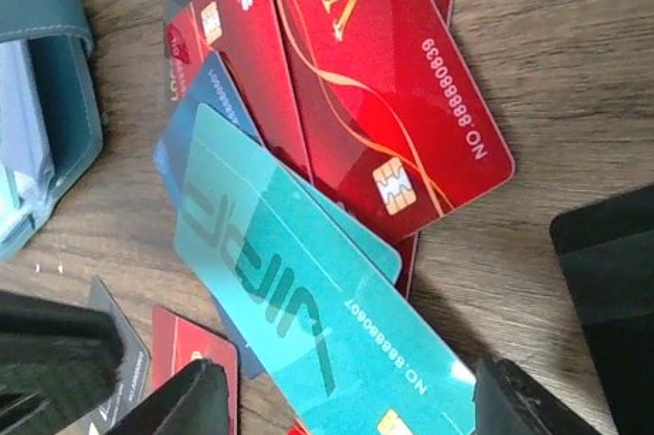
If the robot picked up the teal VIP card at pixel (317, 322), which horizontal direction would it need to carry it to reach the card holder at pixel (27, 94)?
left
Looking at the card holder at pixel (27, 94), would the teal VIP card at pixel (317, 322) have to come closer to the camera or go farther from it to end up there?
farther
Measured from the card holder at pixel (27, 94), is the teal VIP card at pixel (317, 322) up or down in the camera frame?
down
